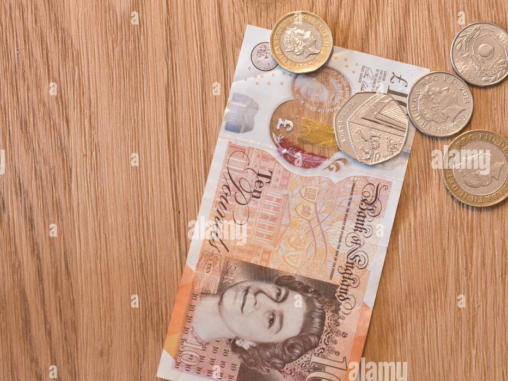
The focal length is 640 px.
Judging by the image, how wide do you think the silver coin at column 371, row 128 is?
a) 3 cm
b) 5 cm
a)
